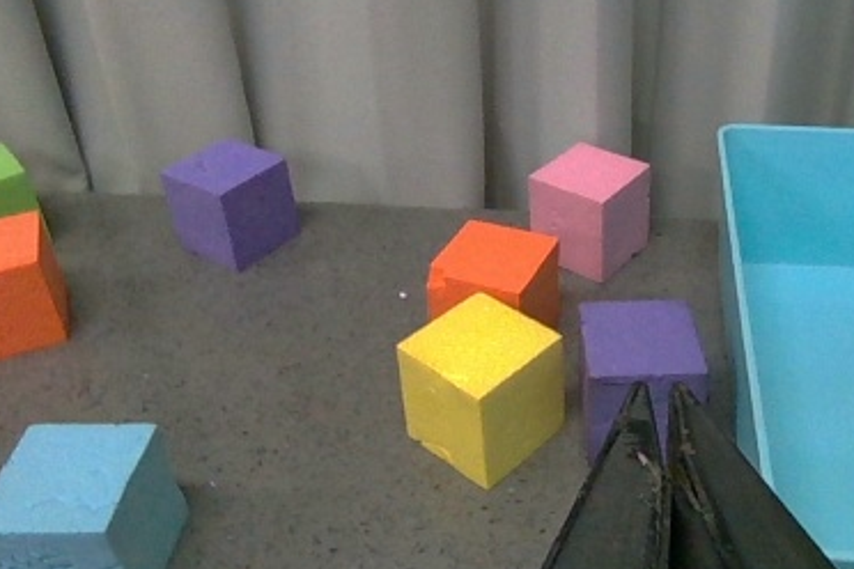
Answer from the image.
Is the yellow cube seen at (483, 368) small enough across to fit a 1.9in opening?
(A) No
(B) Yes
(A) No
